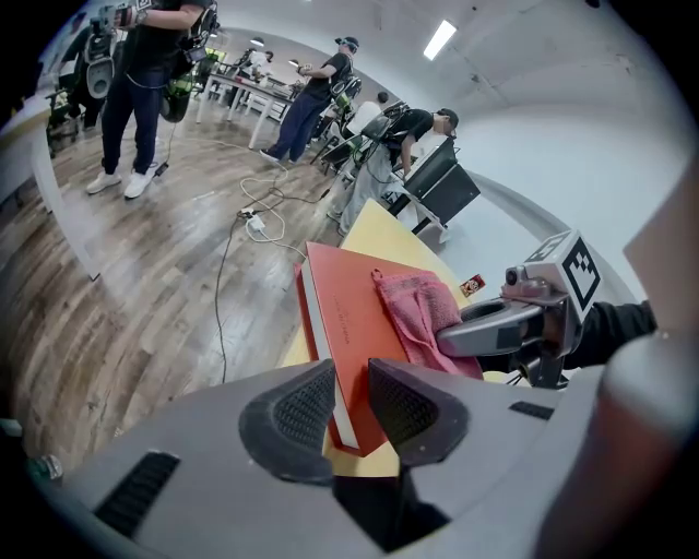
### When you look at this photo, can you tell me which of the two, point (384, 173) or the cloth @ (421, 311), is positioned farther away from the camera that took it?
point (384, 173)

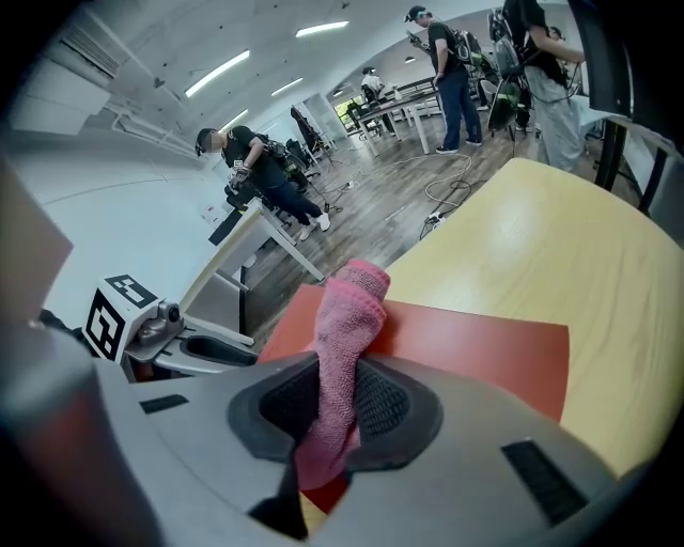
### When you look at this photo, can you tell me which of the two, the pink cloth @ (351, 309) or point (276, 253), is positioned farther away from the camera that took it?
point (276, 253)

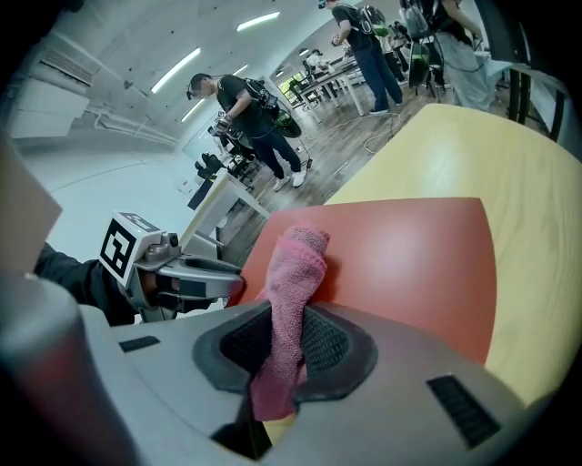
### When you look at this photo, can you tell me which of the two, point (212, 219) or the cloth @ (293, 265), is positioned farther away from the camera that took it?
point (212, 219)

